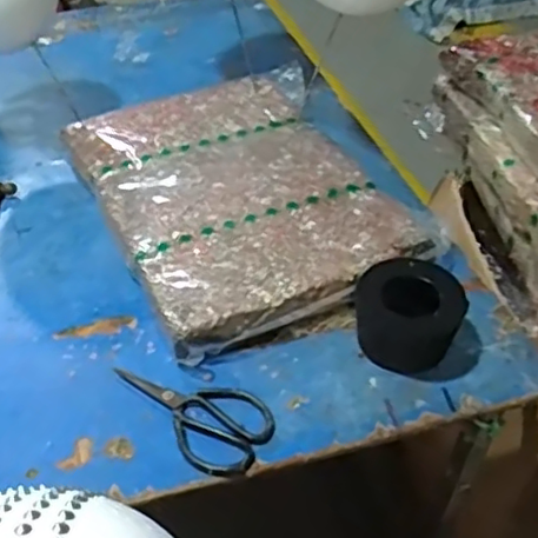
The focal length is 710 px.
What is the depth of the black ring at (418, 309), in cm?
79.9
